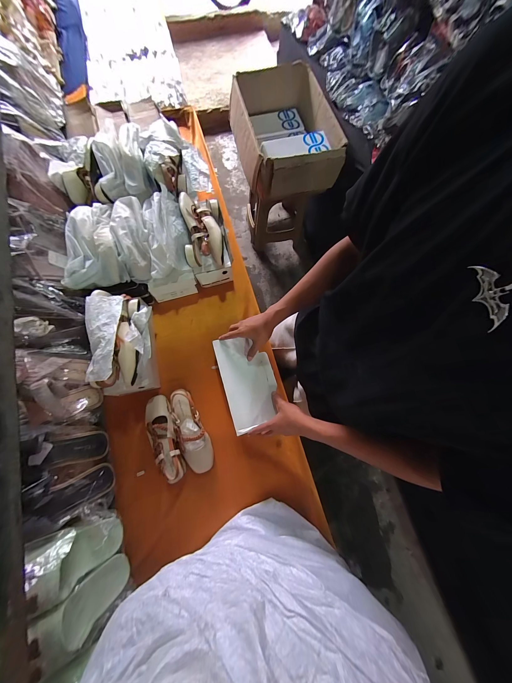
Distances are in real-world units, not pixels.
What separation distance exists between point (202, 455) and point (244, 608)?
35.2 cm

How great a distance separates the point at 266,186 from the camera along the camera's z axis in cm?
104.9

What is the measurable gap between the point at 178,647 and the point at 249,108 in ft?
5.786

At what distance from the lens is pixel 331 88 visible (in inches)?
42.90

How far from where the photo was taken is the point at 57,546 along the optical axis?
1.319ft

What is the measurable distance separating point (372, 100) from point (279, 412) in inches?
54.19

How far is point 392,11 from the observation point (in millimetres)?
916

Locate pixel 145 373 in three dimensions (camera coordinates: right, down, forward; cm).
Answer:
(-29.8, 8.5, 62.2)

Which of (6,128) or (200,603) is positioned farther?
(6,128)

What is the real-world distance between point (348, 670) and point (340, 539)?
3.752ft

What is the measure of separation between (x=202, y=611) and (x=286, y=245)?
173.1cm

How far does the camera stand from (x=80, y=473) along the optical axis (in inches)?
20.16

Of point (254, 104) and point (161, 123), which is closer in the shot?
point (161, 123)

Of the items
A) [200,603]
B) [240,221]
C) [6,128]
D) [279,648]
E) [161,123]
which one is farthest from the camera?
[240,221]

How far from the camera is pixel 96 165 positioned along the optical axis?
0.732m

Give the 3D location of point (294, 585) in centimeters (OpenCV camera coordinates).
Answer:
(6.3, 39.5, 37.2)

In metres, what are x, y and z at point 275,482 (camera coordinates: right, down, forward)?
(0.056, 0.398, 0.649)

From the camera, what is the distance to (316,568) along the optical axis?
439 millimetres

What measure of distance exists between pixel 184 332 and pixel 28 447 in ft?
1.461

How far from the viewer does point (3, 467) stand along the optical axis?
336 millimetres

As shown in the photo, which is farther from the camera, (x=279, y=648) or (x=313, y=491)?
(x=313, y=491)

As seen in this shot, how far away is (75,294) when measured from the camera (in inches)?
25.40

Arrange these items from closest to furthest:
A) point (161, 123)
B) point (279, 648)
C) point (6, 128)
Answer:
1. point (279, 648)
2. point (6, 128)
3. point (161, 123)
